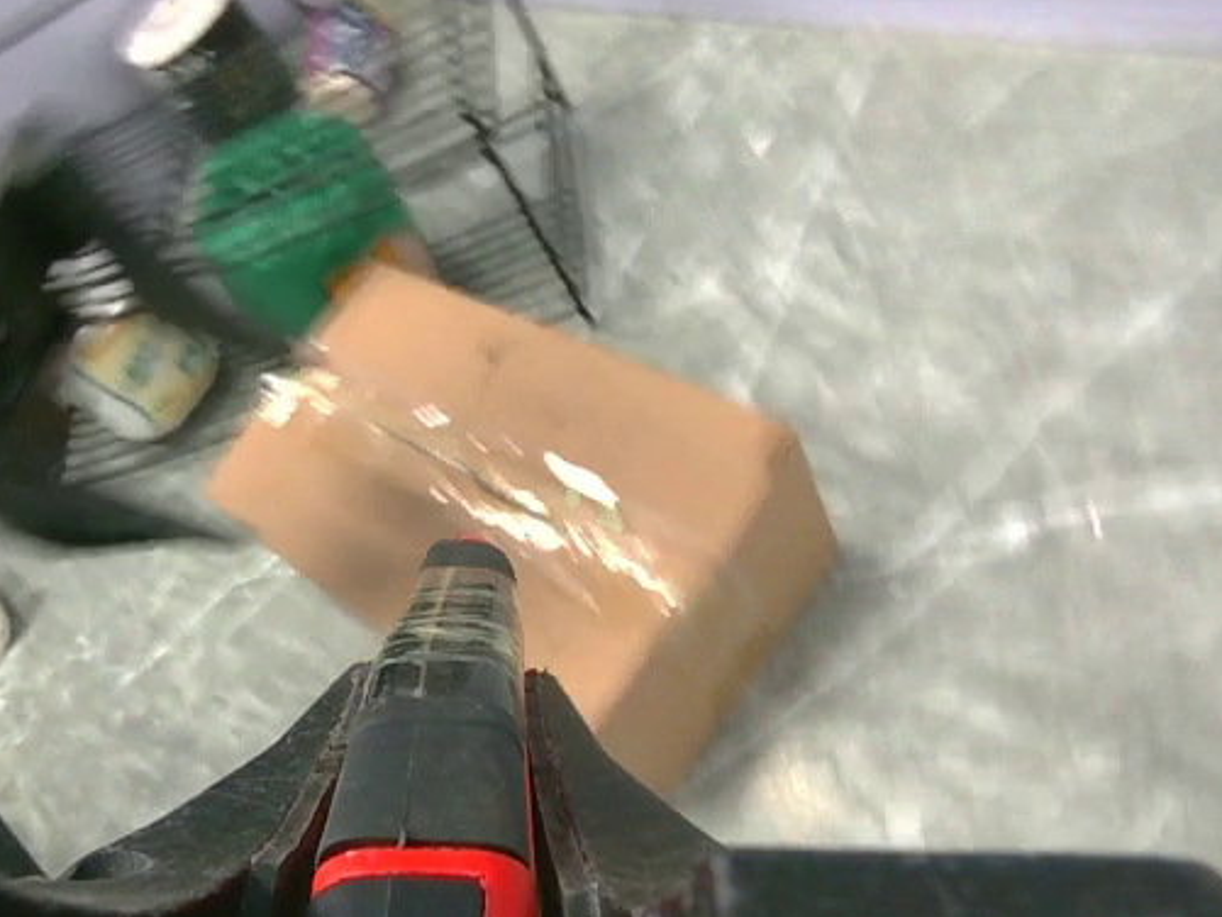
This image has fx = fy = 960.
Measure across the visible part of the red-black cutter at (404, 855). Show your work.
Physical size: about 1.8 cm
Edge pixels: (318, 859), (530, 850)
Size in the image = sqrt((530 - 318)^2 + (859 - 850)^2) = 212 px
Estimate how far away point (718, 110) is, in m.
0.60
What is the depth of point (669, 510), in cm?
38.4
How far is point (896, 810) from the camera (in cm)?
40.0
